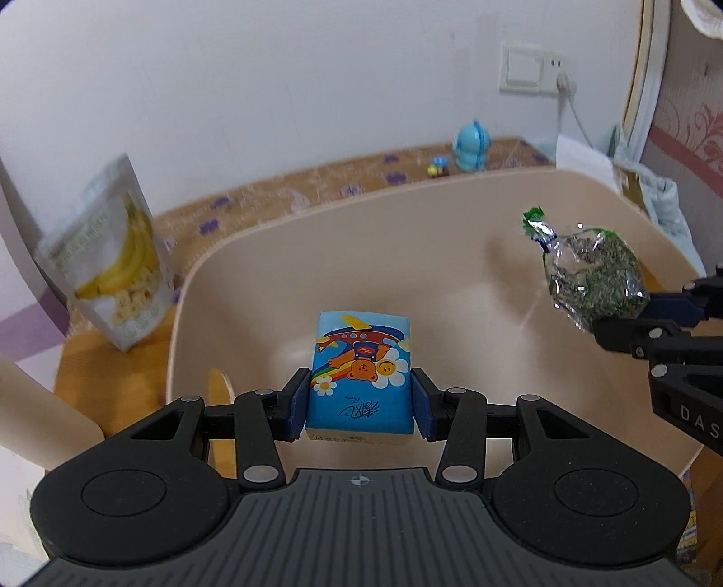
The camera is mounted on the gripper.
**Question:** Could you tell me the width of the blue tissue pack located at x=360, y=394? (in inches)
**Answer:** Approximately 1.6 inches

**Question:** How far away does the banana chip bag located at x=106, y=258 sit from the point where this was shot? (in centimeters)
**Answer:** Approximately 22.8 centimeters

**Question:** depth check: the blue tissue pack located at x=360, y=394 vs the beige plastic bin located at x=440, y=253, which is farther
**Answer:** The beige plastic bin

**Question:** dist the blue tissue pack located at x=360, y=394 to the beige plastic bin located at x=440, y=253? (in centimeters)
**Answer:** Approximately 14.5 centimeters

